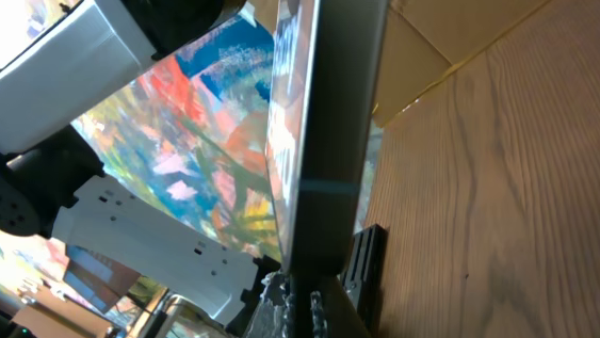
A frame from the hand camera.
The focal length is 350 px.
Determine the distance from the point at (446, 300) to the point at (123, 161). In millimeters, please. about 1245 mm
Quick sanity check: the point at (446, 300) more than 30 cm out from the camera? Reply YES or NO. YES
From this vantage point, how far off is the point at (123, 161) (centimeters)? about 128.9 cm
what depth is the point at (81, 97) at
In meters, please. about 0.251 m
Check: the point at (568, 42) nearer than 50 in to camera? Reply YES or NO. YES
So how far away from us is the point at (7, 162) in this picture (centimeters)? about 29.1 cm
